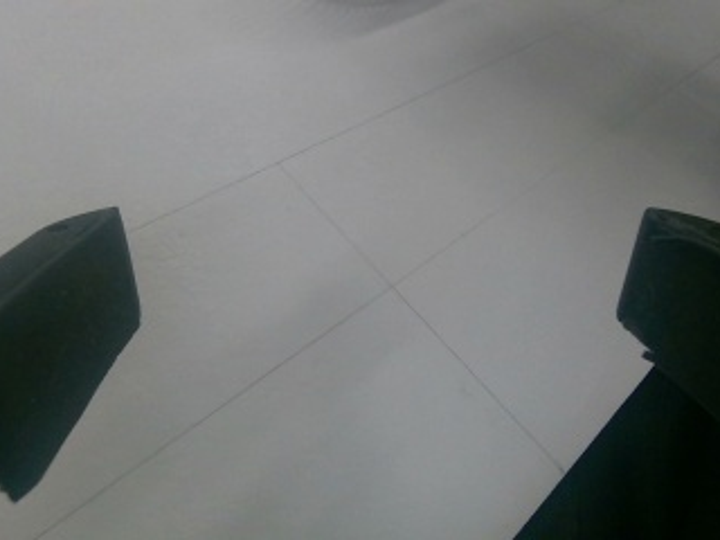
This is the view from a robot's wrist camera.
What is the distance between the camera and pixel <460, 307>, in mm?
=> 238 mm
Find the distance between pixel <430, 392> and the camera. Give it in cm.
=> 21.2 cm
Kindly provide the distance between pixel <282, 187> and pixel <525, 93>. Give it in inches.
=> 7.6 in
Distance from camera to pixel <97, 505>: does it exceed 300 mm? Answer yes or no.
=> no
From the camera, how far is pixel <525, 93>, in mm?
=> 338 mm
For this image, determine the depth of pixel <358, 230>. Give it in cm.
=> 25.0 cm
